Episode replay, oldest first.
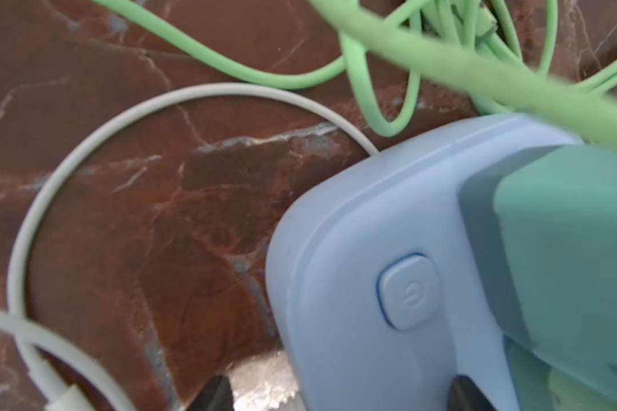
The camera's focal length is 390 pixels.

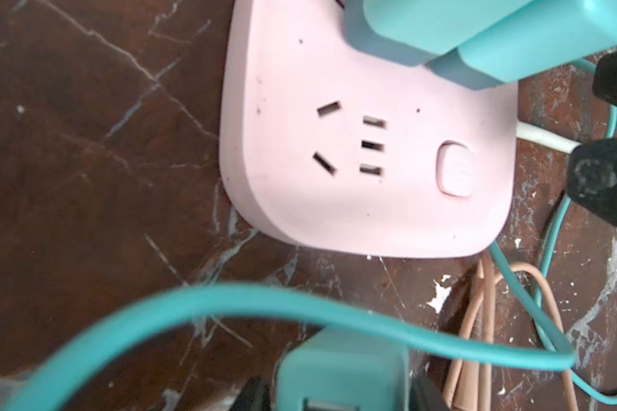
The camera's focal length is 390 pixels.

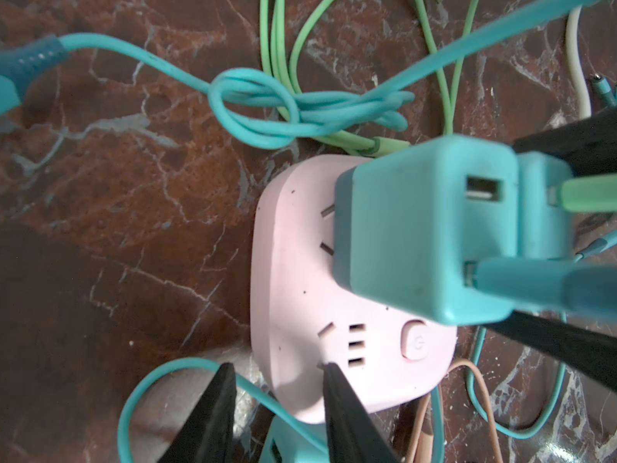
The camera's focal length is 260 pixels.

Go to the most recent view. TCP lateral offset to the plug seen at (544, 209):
right: 2.7 in
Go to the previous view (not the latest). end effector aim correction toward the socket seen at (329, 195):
left: 0.1 in, up: 1.6 in
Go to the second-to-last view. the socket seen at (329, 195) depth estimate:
3.9 in
